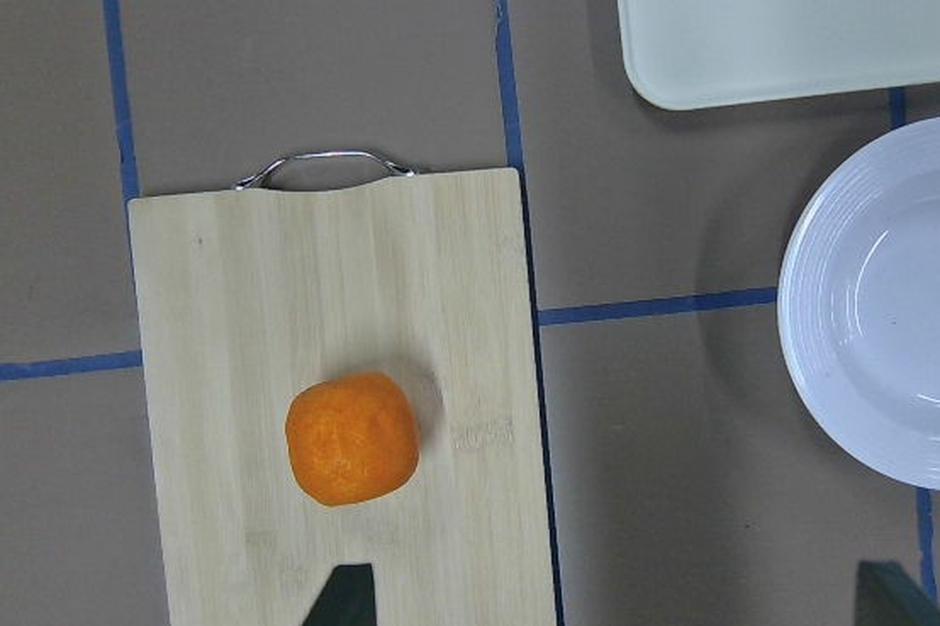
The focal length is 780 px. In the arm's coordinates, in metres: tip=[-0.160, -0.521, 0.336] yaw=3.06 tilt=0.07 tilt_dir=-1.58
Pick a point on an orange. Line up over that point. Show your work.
Orange: pixel (352, 435)
Spot straight below the gripper: (570, 371)
Error right in the picture ~ -0.121 m
Error up in the picture ~ -0.025 m
Picture right, in the arm's axes = (cos(yaw), sin(yaw)) = (cos(3.06), sin(3.06)) = (-0.997, 0.082)
Picture up, in the arm's axes = (-sin(yaw), cos(yaw)) = (-0.082, -0.997)
Move = error right * picture right + error up * picture up = -0.121 * (-0.997, 0.082) + (-0.025) * (-0.082, -0.997) = (0.123, 0.015) m
Goal = tip + move = (-0.160, -0.521) + (0.123, 0.015) = (-0.037, -0.506) m
Distance to move = sqrt(0.123**2 + 0.015**2) = 0.124 m
Lined up to begin with (within 0.02 m)? 0.124 >= 0.02, so no
